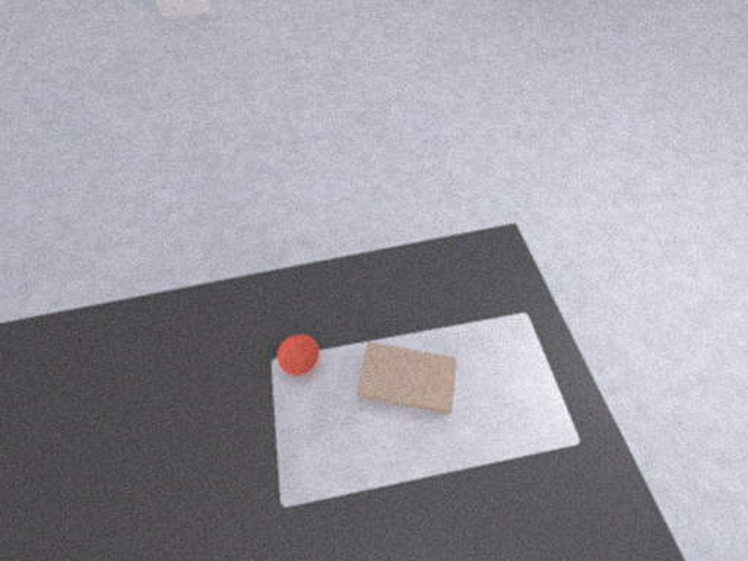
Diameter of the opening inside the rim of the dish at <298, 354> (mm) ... 80
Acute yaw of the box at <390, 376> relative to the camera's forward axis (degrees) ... 79
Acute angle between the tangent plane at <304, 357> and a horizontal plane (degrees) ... 1
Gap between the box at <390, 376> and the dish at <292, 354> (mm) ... 89
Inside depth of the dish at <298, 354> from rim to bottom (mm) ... 18
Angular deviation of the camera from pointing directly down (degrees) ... 29
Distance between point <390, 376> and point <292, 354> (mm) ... 205
